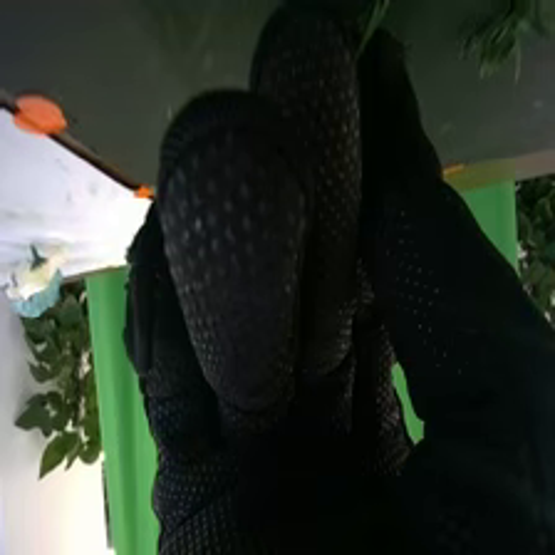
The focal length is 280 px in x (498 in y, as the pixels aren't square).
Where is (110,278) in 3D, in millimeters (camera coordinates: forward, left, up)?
(1311, 801, -8)

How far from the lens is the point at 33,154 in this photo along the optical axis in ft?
0.44

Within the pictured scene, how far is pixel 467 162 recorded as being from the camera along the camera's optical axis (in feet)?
0.95

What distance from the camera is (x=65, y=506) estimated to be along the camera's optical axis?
256.3 centimetres

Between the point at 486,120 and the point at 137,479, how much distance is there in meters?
1.50

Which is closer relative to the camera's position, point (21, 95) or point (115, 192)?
point (21, 95)

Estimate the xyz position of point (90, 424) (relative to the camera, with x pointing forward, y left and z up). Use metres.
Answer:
(2.619, 1.792, -0.793)

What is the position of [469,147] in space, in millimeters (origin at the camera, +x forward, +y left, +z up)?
(253, -172, 66)

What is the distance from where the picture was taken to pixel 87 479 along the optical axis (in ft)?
8.99

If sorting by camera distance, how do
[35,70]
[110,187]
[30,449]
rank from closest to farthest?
[35,70] → [110,187] → [30,449]

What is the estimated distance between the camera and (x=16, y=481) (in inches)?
87.58

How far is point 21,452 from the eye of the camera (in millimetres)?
2242

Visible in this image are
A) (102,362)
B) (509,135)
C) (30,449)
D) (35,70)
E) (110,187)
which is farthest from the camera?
(30,449)

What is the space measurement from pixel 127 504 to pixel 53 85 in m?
1.51

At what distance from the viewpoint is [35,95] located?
0.10 meters

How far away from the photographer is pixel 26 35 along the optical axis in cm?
8.6

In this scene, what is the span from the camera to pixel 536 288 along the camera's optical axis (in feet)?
7.24

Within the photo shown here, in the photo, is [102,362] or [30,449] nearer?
[102,362]

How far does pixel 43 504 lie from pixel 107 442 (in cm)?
178.2

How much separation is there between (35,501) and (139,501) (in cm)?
180.2

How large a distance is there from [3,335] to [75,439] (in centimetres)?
79.8

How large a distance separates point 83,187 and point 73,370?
3052 mm

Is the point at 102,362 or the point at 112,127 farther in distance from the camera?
the point at 102,362
